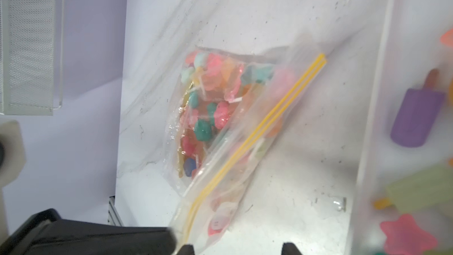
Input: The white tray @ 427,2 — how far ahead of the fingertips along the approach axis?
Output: 50 mm
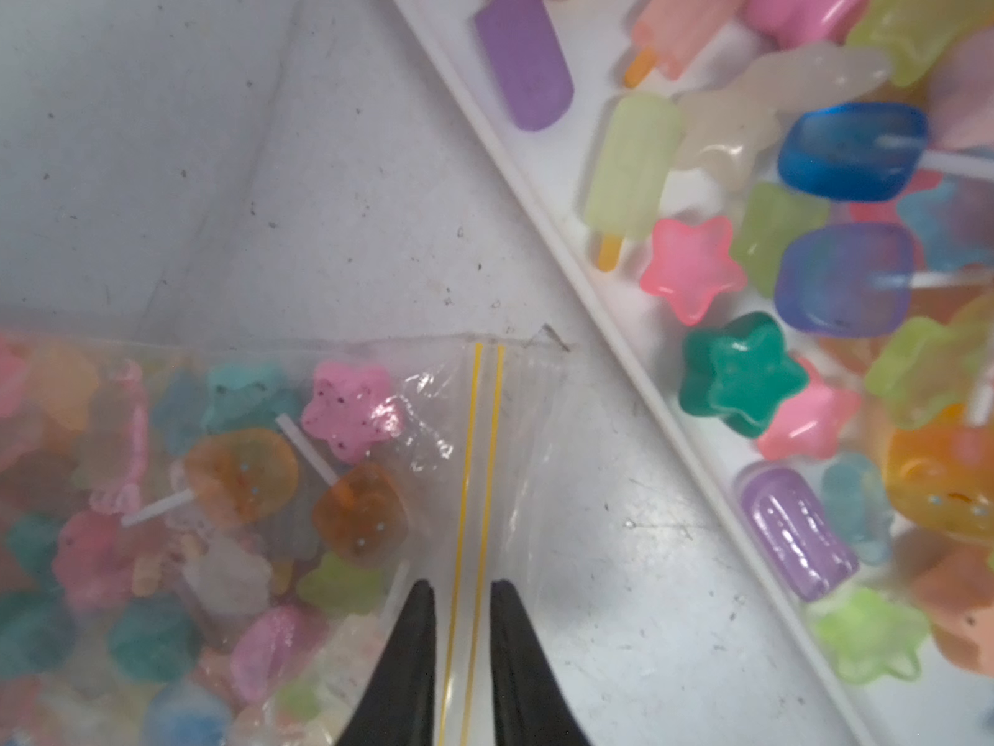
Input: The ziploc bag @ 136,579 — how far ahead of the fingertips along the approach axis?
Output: 8 mm
